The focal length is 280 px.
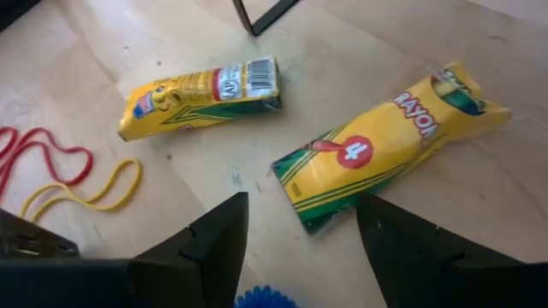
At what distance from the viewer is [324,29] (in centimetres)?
17.9

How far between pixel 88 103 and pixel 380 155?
21.9 cm

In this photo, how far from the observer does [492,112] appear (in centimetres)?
11.0

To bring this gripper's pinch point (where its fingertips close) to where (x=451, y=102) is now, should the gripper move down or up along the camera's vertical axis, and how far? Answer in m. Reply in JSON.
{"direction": "up", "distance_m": 0.040}

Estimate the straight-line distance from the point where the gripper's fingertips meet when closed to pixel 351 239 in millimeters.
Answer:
33

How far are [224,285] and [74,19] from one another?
0.324m

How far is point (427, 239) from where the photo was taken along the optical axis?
2.63 inches

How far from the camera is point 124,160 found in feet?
0.584

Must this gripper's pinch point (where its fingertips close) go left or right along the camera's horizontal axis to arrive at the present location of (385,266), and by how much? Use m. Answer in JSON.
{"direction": "right", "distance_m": 0.023}

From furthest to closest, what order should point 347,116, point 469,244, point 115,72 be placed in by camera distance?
1. point 115,72
2. point 347,116
3. point 469,244

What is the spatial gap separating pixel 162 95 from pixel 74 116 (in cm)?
11.2

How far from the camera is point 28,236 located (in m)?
0.138

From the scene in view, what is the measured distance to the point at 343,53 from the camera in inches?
6.55

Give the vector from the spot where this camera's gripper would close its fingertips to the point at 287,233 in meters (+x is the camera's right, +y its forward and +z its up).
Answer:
(-0.005, 0.023, -0.019)

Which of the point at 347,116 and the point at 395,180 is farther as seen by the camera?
the point at 347,116

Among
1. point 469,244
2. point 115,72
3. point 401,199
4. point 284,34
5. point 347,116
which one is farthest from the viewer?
point 115,72

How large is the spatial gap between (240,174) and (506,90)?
138mm

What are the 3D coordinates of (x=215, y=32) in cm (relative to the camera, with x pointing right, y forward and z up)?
(-4.5, 20.8, 9.3)

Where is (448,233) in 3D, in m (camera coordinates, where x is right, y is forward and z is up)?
(0.045, 0.071, -0.020)

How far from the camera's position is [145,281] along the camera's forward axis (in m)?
0.038

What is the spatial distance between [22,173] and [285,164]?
205mm

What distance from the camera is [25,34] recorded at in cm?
29.1

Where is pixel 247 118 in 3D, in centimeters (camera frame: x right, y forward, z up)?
(-1.7, 16.6, 2.2)

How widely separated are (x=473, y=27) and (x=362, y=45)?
0.058m

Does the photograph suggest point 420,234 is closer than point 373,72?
Yes

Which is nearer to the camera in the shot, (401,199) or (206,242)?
(206,242)

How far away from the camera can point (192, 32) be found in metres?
0.215
